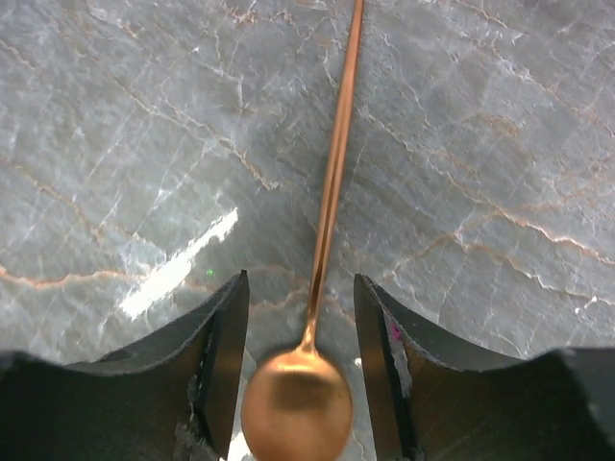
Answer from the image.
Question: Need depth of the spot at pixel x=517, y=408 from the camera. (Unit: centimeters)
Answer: 4 cm

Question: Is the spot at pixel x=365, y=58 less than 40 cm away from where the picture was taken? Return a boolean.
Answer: True

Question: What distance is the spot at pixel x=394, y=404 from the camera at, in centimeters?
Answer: 8 cm

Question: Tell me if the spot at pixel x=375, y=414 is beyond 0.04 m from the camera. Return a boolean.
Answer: True

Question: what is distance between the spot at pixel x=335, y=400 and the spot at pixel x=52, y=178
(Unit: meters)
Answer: 0.17 m

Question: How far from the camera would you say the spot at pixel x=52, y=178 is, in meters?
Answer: 0.18 m

